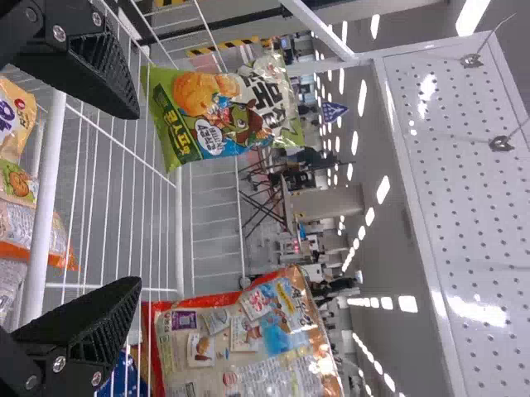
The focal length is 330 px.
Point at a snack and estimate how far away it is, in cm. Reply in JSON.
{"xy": [209, 116], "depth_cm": 47.3}
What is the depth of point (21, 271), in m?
0.435
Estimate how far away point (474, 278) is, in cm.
41.5
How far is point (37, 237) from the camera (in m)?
0.244
